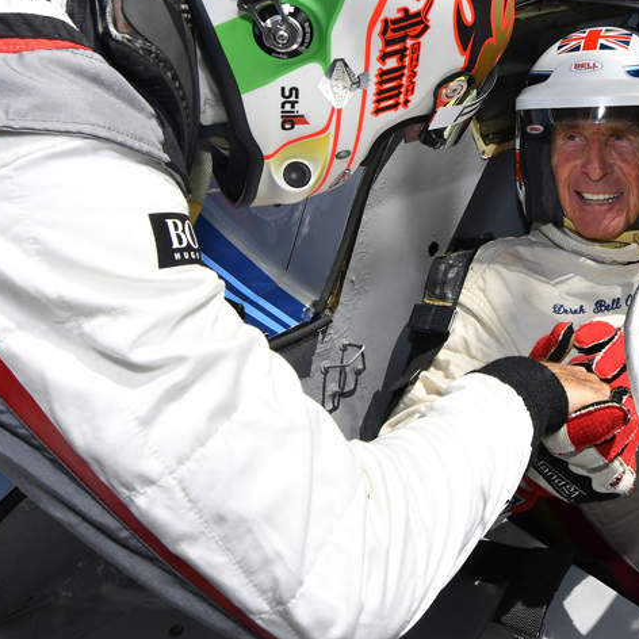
Prompt: depth from camera for the surface at x=176, y=401
Response: ~0.748 m.

Prompt: depth from camera for the elderly man smiling at x=589, y=271
Response: ~1.564 m.

Prompt: depth from camera for the white bell helmet at x=607, y=98
Response: ~1.454 m.

Prompt: depth from camera for the surface at x=127, y=465
Response: ~0.741 m.

Prompt: depth from camera for the surface at x=626, y=628
Response: ~1.171 m.

Prompt: depth from camera for the surface at x=203, y=471
Response: ~0.750 m.

